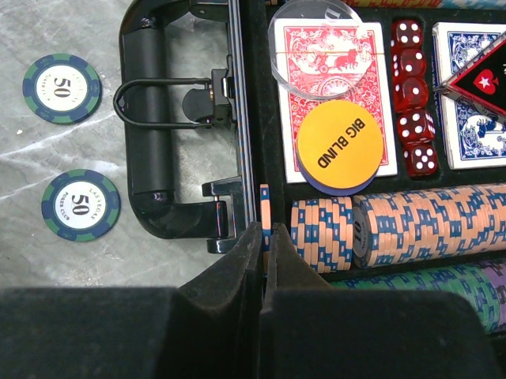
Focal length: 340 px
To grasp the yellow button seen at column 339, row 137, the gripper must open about 4.7 cm.
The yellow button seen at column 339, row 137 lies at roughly 18.2 cm from the camera.
